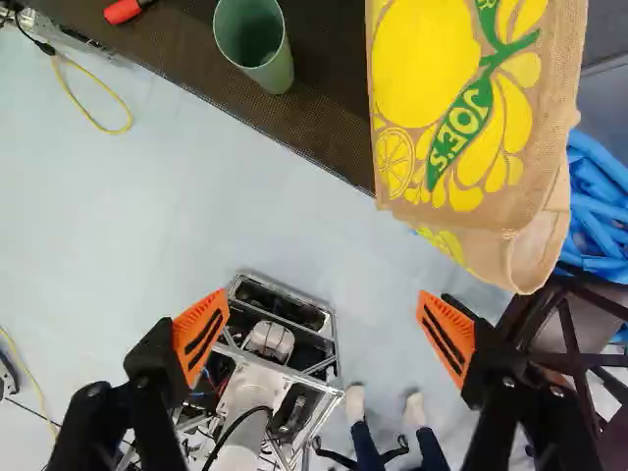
Operator: depth of the spot at pixel column 538, row 235
Robot: 9.9 in
Operator: depth of the spot at pixel column 419, row 391
Robot: 59.5 in
Operator: depth of the spot at pixel column 218, row 130
Robot: 40.4 in
Operator: depth of the spot at pixel column 334, row 189
Robot: 43.5 in
Operator: depth of the spot at pixel column 250, row 248
Robot: 47.6 in
Operator: depth of the spot at pixel column 432, row 306
Robot: 6.2 in
Operator: How distant is the spot at pixel column 77, row 246 from the spot at pixel column 218, row 130?
Robot: 39.3 in
